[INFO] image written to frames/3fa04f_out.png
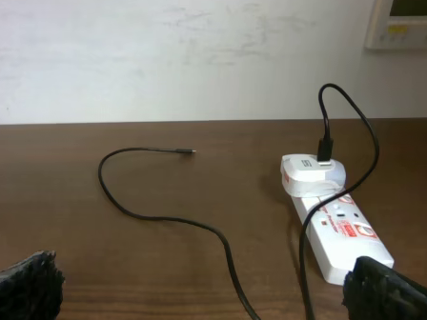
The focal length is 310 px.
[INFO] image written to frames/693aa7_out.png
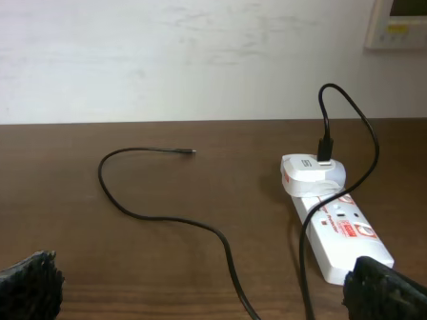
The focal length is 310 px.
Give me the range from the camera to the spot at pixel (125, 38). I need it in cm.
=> approx. 54.2 cm
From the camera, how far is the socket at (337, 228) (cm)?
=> approx. 31.9 cm
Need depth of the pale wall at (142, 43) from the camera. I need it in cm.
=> approx. 54.8 cm
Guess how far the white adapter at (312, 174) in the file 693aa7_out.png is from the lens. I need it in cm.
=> approx. 36.1 cm
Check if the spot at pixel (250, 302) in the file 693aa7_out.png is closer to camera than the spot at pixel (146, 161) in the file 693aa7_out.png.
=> yes
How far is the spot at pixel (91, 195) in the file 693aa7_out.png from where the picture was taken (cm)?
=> approx. 40.9 cm
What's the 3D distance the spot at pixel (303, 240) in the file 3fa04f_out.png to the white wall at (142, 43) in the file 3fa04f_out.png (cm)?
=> approx. 42.8 cm
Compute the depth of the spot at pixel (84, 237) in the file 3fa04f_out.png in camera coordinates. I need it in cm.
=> approx. 34.2 cm
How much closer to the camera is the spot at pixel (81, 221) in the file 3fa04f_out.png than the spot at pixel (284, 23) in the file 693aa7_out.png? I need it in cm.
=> 18.3 cm
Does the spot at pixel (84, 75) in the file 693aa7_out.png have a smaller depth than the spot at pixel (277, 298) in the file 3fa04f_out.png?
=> no
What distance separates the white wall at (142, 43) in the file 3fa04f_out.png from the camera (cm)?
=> approx. 54.8 cm
